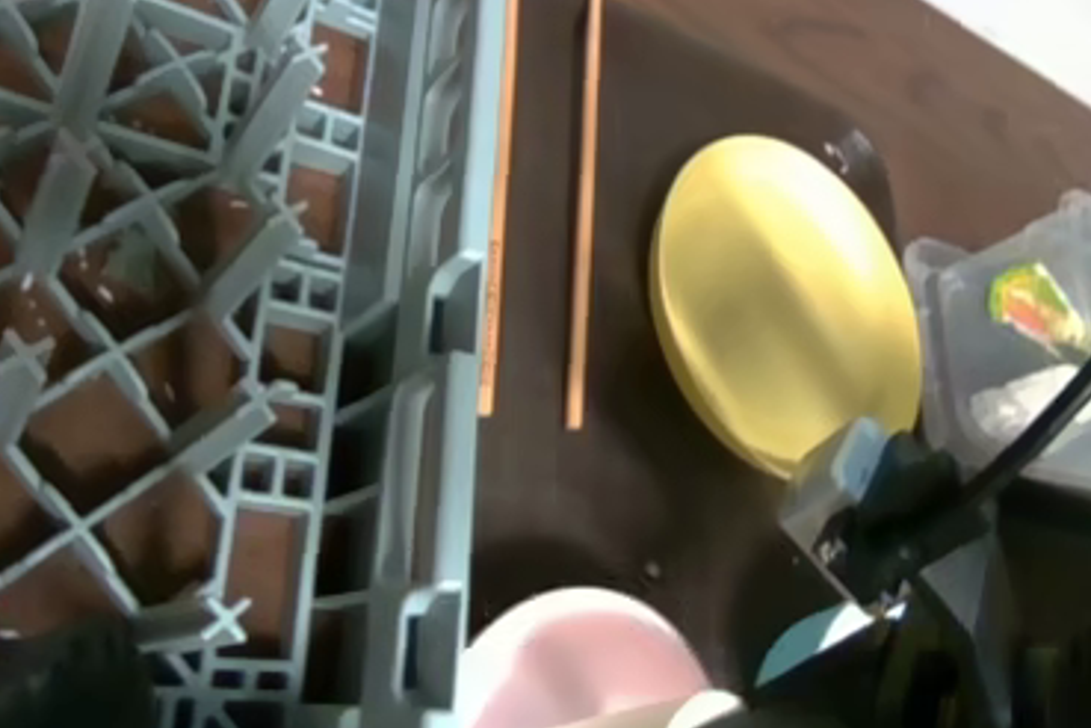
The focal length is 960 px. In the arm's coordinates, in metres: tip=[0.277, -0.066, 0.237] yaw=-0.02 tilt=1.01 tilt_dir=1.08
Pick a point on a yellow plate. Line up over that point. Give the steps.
Yellow plate: pixel (776, 279)
Spot straight below the gripper: (99, 707)
Error right in the picture ≈ 0.281 m
Error up in the picture ≈ 0.212 m
Picture right, in the arm's axes = (cos(yaw), sin(yaw)) = (cos(-0.02), sin(-0.02)) = (1.000, -0.020)
Picture up, in the arm's axes = (-sin(yaw), cos(yaw)) = (0.020, 1.000)
Move = error right × picture right + error up × picture up = 0.281 × (1.000, -0.020) + 0.212 × (0.020, 1.000) = (0.285, 0.206) m
New position = tip + move = (0.277, -0.066) + (0.285, 0.206) = (0.562, 0.140) m
Distance to move = √(0.285² + 0.206²) = 0.352 m
Lined up before moving (within 0.02 m)? 0.352 ≥ 0.02, so no
